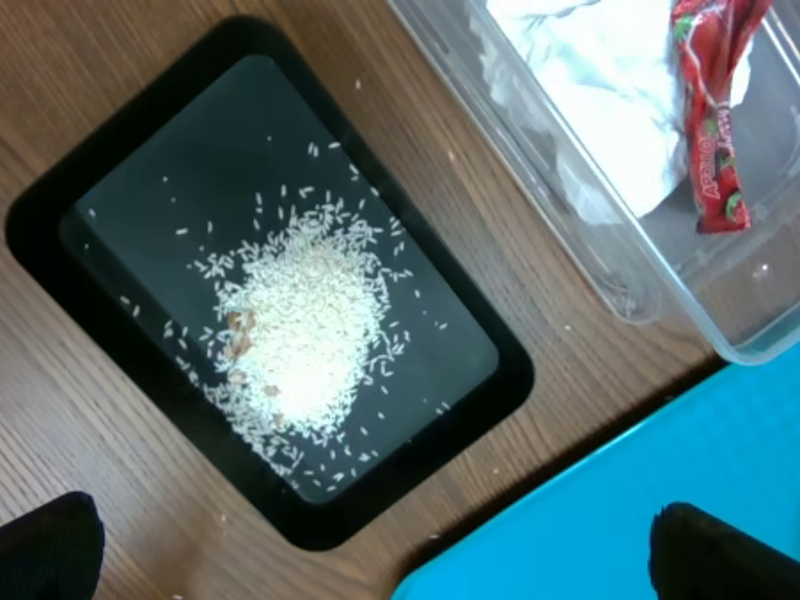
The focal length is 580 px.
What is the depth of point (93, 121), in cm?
33.4
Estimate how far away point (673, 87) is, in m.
0.331
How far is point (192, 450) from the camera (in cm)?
38.0
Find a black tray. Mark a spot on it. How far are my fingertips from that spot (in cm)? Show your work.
Where the fingertips would meet: at (376, 526), depth ≈ 9.5 cm
Black tray: at (171, 171), depth ≈ 34.3 cm
Forward = object depth − fingertip depth = 34.3 − 9.5 = 24.8 cm
Right of the fingertips ≈ -12.5 cm
Down from the fingertips ≈ -12.4 cm
Total distance = √(forward² + right² + down²) = √(24.8² + (-12.5)² + (-12.4)²) = 30.4 cm
